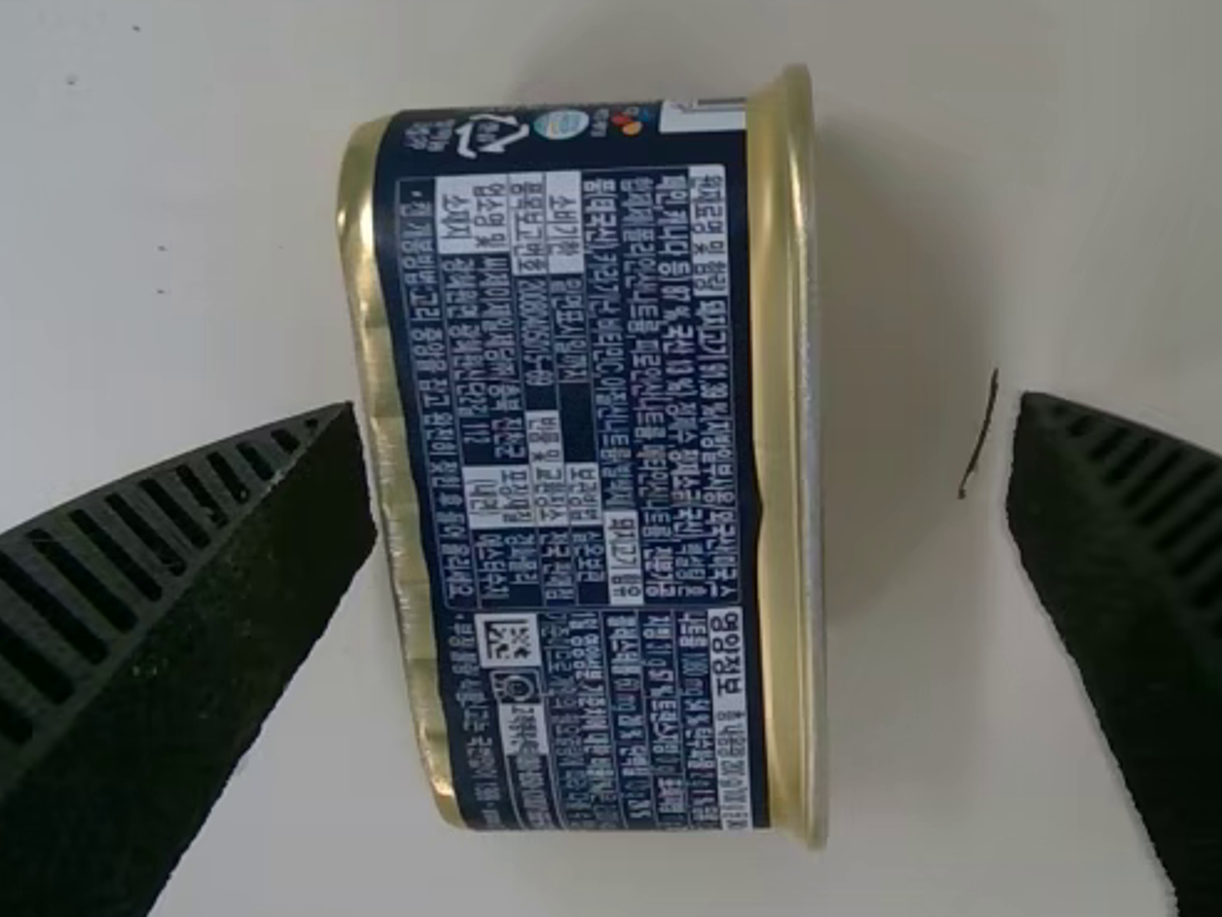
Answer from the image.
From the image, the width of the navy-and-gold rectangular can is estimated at 50 mm.
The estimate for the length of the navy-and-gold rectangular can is 88 mm.
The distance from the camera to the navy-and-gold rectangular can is 110 mm.
